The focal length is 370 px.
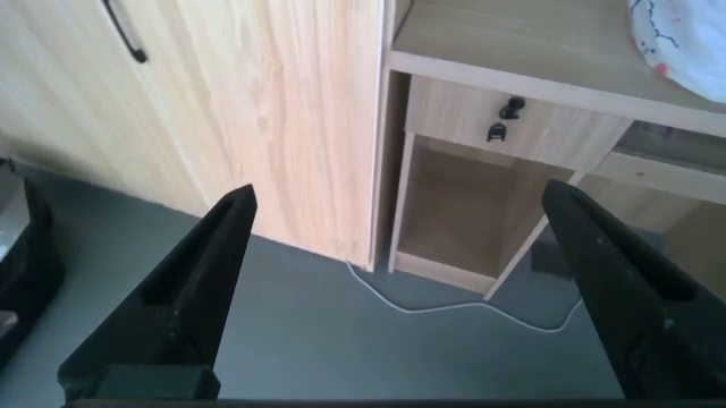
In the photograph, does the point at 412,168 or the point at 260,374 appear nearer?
the point at 412,168

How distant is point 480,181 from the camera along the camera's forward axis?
1075 mm

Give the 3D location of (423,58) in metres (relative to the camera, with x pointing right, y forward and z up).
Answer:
(0.078, 0.450, 0.183)

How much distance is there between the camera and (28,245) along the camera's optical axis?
79.3 centimetres

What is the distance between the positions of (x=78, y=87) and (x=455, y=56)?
2.285 feet

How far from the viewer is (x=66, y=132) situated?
855 mm

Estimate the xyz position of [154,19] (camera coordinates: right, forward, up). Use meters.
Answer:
(-0.286, 0.526, 0.268)

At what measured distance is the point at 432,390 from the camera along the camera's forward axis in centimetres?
86.9

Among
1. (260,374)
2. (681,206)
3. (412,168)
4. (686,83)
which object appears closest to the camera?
(686,83)

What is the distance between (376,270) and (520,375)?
0.432m

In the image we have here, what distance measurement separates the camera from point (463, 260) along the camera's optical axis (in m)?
0.927

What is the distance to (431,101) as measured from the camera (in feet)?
1.673

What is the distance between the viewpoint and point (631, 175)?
0.523 metres

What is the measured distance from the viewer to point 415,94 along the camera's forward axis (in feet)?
1.669

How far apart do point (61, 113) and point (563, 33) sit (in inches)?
37.62

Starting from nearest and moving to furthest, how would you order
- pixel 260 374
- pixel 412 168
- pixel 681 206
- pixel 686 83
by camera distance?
pixel 686 83
pixel 412 168
pixel 260 374
pixel 681 206

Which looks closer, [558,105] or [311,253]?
[558,105]

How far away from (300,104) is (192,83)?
0.610 ft

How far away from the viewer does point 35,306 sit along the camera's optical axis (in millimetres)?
884

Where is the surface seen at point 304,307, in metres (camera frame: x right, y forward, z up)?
(-0.139, 0.963, -0.249)

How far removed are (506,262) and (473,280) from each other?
11.7 cm

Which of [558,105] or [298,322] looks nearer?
[558,105]

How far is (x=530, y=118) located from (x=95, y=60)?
0.695 metres
